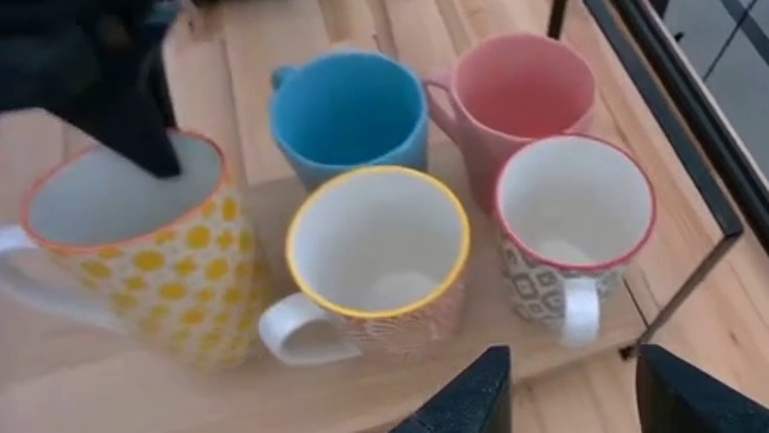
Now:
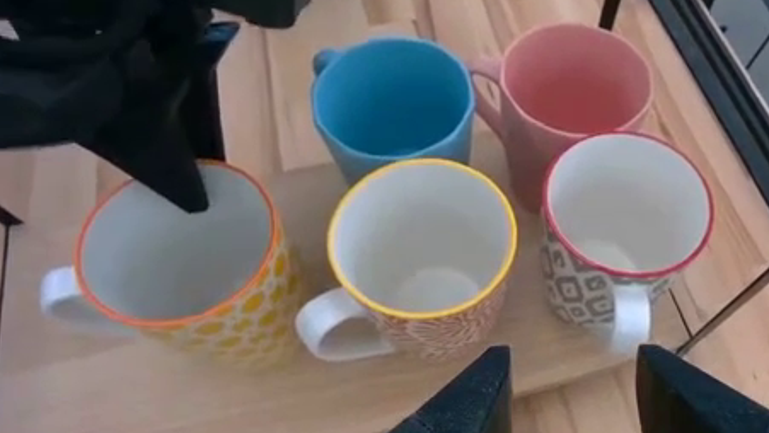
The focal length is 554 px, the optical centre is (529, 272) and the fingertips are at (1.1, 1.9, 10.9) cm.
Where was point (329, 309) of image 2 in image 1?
[290, 313]
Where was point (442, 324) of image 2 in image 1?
[400, 323]
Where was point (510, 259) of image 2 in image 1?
[464, 258]
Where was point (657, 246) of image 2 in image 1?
[604, 240]
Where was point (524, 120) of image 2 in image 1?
[475, 126]
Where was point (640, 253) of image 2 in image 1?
[588, 247]
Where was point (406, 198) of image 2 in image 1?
[363, 205]
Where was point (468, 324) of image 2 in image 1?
[426, 323]
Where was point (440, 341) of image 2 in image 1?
[401, 341]
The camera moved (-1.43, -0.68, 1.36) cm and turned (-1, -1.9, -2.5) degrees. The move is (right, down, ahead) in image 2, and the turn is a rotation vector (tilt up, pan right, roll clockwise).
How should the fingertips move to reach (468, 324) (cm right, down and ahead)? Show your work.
Match in image 1: (426, 323)
Lens distortion: small
Corrected for the turn = (426, 323) rotated by (1, 1.9, 2.5) degrees = (443, 309)
Disparity in x = 443 - 468 = -25 px
Pixels from centre = 443 - 529 = -86 px
Depth = (focal length * move right - pixels from centre * move ahead) / disparity = (554 * (-1.43) - (-86) * 1.36) / (-25) = (-792.22 - (-116.96)) / (-25) = -675.26 / (-25) = 27.0 cm
Right of the camera = (x - centre x) * depth / focal length = (468 - 529) * 27.0 / 554 = -3.0 cm
Down from the camera = (y - centre y) * depth / focal length = (324 - 272) * 27.0 / 554 = 2.5 cm
From the fingertips = (right, down, depth) - fingertips = (-3.0, 2.5, 27.0) - (1.1, 1.9, 10.9) = (-4.1, 0.6, 16.1) cm
Would the fingertips close on that exact spot? no
